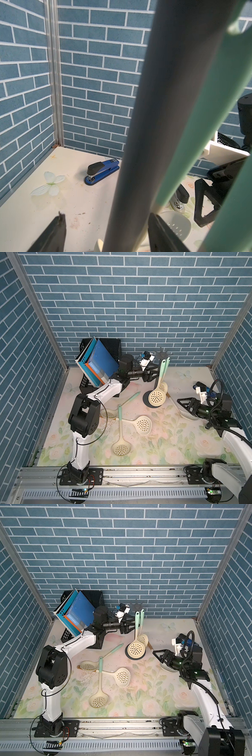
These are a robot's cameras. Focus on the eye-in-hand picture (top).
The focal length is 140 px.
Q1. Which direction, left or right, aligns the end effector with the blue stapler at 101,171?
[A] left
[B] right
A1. [A]

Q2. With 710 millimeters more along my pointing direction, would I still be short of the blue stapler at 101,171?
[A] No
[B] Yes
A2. [A]

